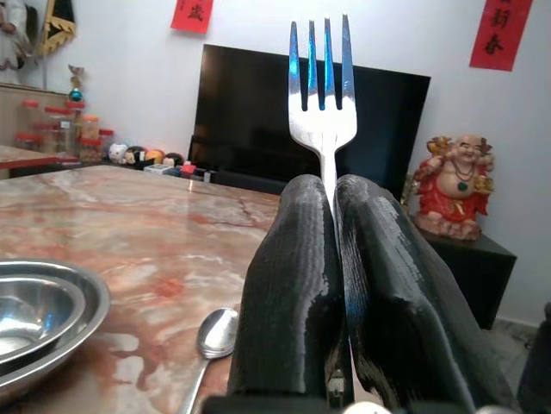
Operator: Tell me how far into the scene the point at [17, 264] sits, measured from the camera.
Robot: about 32 centimeters
Operator: Camera-wise, the point at [84, 297] or the point at [59, 235], which is closer?
Robot: the point at [84, 297]
Operator: How far does the point at [17, 264] sit from the point at [59, 235]?
Robot: about 20 centimeters
Operator: How far away does the point at [83, 253] sit from the point where this was shot?
Robot: about 46 centimeters
